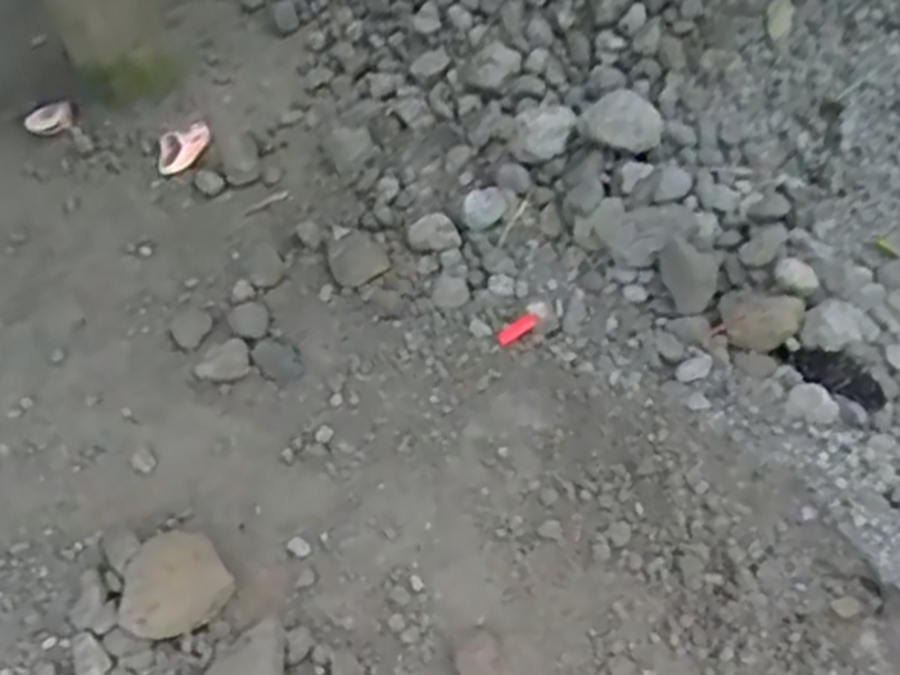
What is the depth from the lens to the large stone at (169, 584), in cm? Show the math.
Opposite edges: (122, 588), (235, 588)
Real size across the view ≈ 16.1 cm
Apparent size = 235 − 122 = 113 px
Focal length ≈ 940 px
Distance = focal length × real size ÷ apparent size = 940 × 16.1 ÷ 113 = 133.9 cm
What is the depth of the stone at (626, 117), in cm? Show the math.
Opposite edges: (578, 123), (663, 123)
Real size across the view ≈ 14.6 cm
Apparent size = 663 − 578 = 85 px
Distance = focal length × real size ÷ apparent size = 940 × 14.6 ÷ 85 = 161.5 cm
